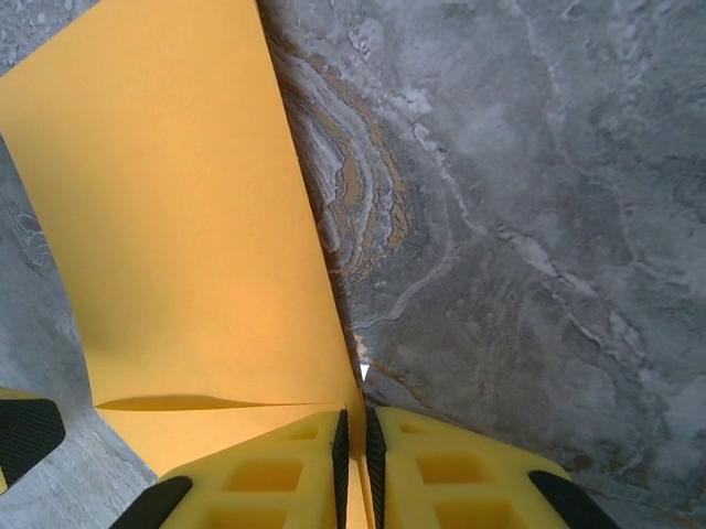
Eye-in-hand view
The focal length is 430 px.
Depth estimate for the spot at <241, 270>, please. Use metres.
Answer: About 0.101 m.
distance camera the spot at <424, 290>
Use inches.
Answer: About 3.2 in.
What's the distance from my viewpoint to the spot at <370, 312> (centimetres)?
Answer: About 8.9 cm.
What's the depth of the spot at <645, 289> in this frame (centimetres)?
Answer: About 6.4 cm.
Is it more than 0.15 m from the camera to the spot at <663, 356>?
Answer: No.
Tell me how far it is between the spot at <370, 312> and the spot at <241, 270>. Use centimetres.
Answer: About 3.3 cm.
